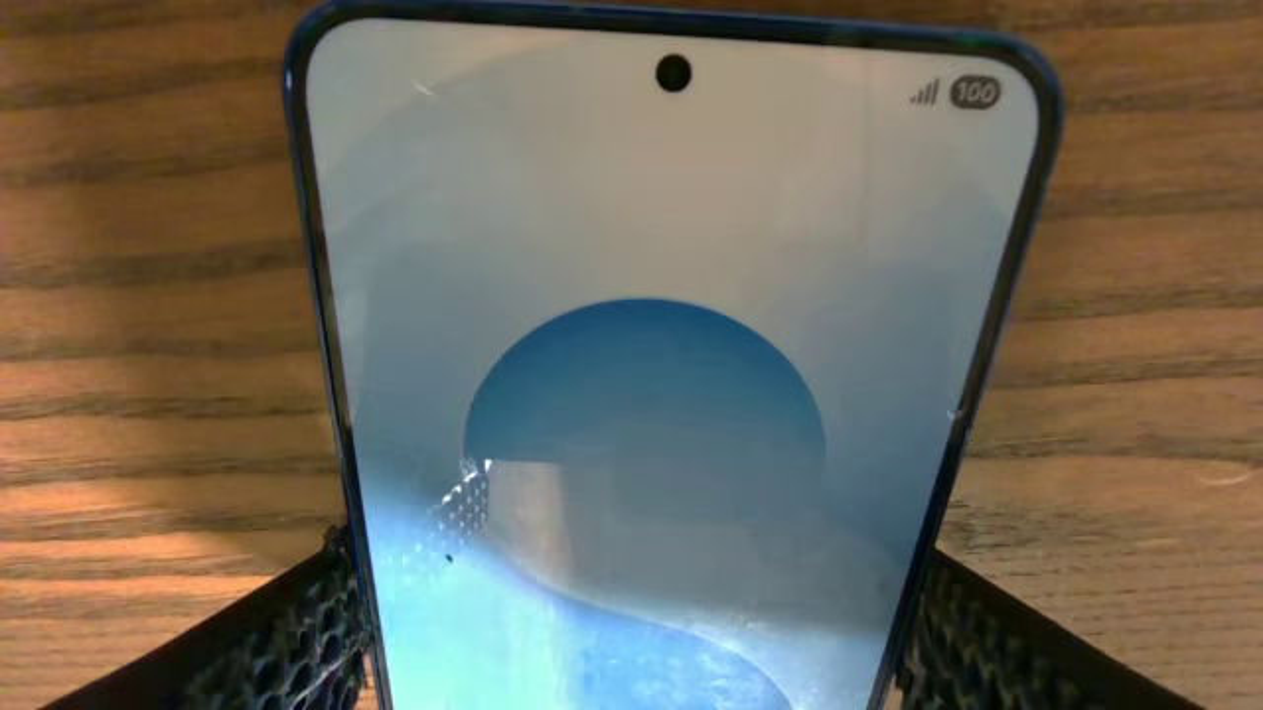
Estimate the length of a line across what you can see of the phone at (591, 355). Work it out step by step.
True size ≈ 7.6 cm
Edge pixels: (326, 355), (989, 355)
Size in pixels = 989 − 326 = 663 px
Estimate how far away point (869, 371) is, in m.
0.073
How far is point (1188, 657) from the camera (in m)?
0.101
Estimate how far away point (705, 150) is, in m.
0.064
